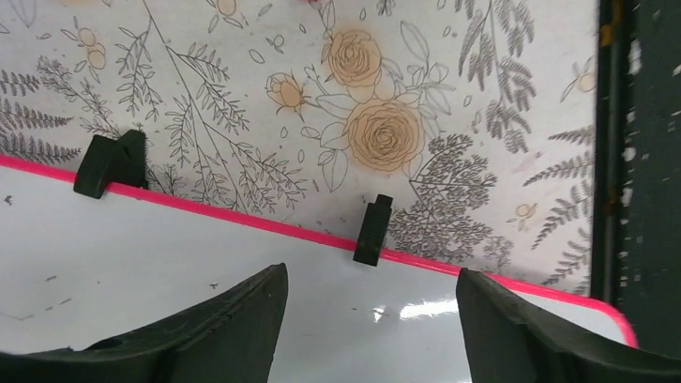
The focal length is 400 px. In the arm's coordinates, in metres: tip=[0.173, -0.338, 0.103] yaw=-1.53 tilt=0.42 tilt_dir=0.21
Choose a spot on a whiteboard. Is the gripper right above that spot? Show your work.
Whiteboard: at (93, 267)
Going straight down, the gripper lands at: (380, 209)
Offset right in the image ≈ -0.140 m
Offset up in the image ≈ -0.020 m
Image right, in the arm's axes = (cos(yaw), sin(yaw)) = (cos(-1.53), sin(-1.53)) = (0.041, -0.999)
Image up, in the arm's axes = (-sin(yaw), cos(yaw)) = (0.999, 0.041)
Move = offset right · image right + offset up · image up = -0.140 · (0.041, -0.999) + (-0.020) · (0.999, 0.041) = (-0.026, 0.139) m
Goal = tip + move = (0.173, -0.338) + (-0.026, 0.139) = (0.147, -0.199) m
Distance to move = √((-0.026)² + 0.139²) = 0.141 m
Lined up (within 0.02 m)? 0.141 ≥ 0.02, so no
